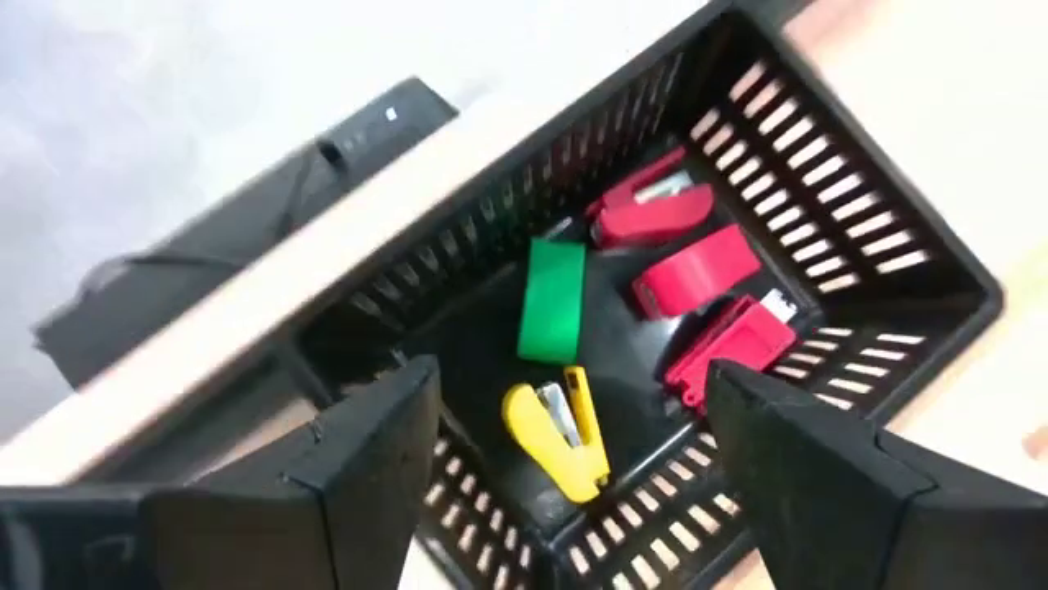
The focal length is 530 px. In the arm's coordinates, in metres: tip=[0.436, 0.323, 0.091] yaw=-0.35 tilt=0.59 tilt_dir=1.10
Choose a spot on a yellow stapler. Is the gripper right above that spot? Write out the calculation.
Yellow stapler: at (557, 441)
Where the gripper would land: (549, 405)
Offset right in the picture ≈ 0.002 m
Offset up in the picture ≈ -0.010 m
Picture right, in the arm's axes = (cos(yaw), sin(yaw)) = (cos(-0.35), sin(-0.35)) = (0.939, -0.343)
Picture up, in the arm's axes = (-sin(yaw), cos(yaw)) = (0.343, 0.939)
Move = offset right × picture right + offset up × picture up = 0.002 × (0.939, -0.343) + (-0.010) × (0.343, 0.939) = (-0.002, -0.010) m
New position = tip + move = (0.436, 0.323) + (-0.002, -0.010) = (0.434, 0.313) m
Distance to move = √((-0.002)² + (-0.010)²) = 0.010 m
Lined up (within 0.02 m)? 0.010 < 0.02, so yes
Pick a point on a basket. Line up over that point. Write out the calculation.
Basket: at (852, 215)
Where the gripper would land: (549, 405)
Offset right in the picture ≈ 0.089 m
Offset up in the picture ≈ 0.054 m
Picture right, in the arm's axes = (cos(yaw), sin(yaw)) = (cos(-0.35), sin(-0.35)) = (0.939, -0.343)
Picture up, in the arm's axes = (-sin(yaw), cos(yaw)) = (0.343, 0.939)
Move = offset right × picture right + offset up × picture up = 0.089 × (0.939, -0.343) + 0.054 × (0.343, 0.939) = (0.102, 0.020) m
New position = tip + move = (0.436, 0.323) + (0.102, 0.020) = (0.538, 0.343) m
Distance to move = √(0.102² + 0.020²) = 0.104 m
Lined up before the move (within 0.02 m)? 0.104 ≥ 0.02, so no
